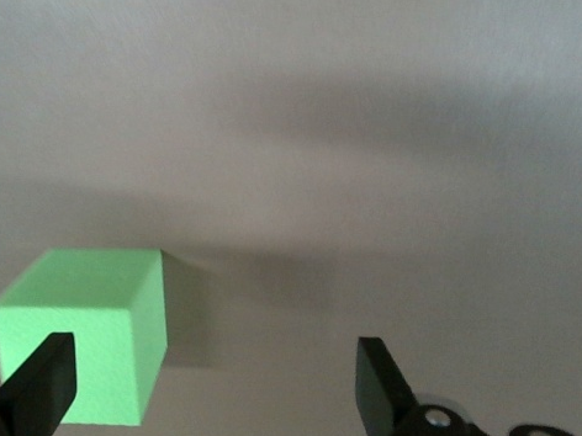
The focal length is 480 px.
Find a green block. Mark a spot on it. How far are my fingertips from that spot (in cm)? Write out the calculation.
Where the fingertips would meet: pixel (216, 360), depth ≈ 16.4 cm
Green block: pixel (101, 297), depth ≈ 20.6 cm
Forward = object depth − fingertip depth = 20.6 − 16.4 = 4.2 cm
Right of the fingertips ≈ -5.2 cm
Down from the fingertips ≈ -1.2 cm
Straight-line distance = √(forward² + right² + down²) = √(4.2² + (-5.2)² + (-1.2)²) = 6.8 cm
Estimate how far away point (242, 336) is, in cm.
26.6
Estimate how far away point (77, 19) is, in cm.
22.0
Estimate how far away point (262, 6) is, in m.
0.22
